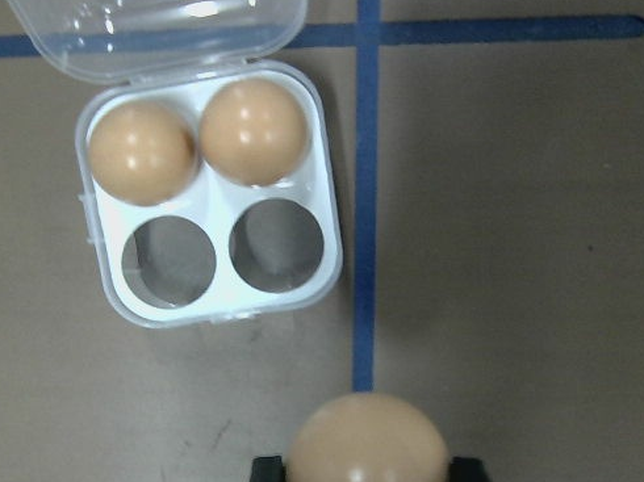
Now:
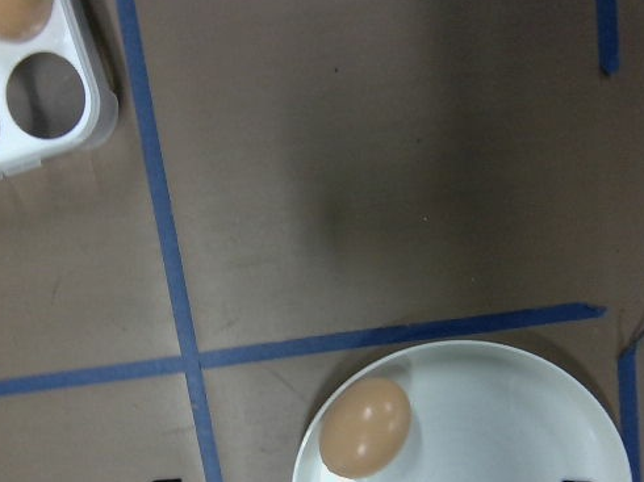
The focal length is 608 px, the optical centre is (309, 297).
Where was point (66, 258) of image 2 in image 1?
[244, 405]
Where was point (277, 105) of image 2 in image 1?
[514, 276]
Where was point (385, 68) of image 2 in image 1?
[642, 253]
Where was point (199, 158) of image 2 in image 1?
[415, 319]
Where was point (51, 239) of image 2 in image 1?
[231, 384]
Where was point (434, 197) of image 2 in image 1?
out of view
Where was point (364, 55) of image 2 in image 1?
[621, 236]
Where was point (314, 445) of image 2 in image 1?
out of view
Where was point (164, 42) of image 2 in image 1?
[400, 192]
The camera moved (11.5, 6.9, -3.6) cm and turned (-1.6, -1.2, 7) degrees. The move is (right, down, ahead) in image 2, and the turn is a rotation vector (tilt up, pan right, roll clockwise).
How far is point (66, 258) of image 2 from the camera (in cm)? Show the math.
Match in image 1: (244, 405)
Lens distortion: small
With the camera's turn undone = (244, 405) rotated by (1.6, 1.2, -7) degrees = (270, 394)
Disparity in x = 270 - 66 = 204 px
Pixels from centre = 270 - 309 = -39 px
Depth = (focal length · move right - pixels from centre · move ahead) / disparity = (608 · 11.5 - (-39) · (-3.6)) / 204 = (6992 - 140.4) / 204 = 6851.6 / 204 = 33.6 cm
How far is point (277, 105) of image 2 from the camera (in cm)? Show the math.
Match in image 1: (514, 276)
Lens distortion: small
With the camera's turn undone = (514, 276) rotated by (1.6, 1.2, -7) degrees = (523, 233)
Disparity in x = 523 - 277 = 246 px
Pixels from centre = 523 - 309 = 214 px
Depth = (focal length · move right - pixels from centre · move ahead) / disparity = (608 · 11.5 - 214 · (-3.6)) / 246 = (6992 - (-770.4)) / 246 = 7762.4 / 246 = 31.6 cm
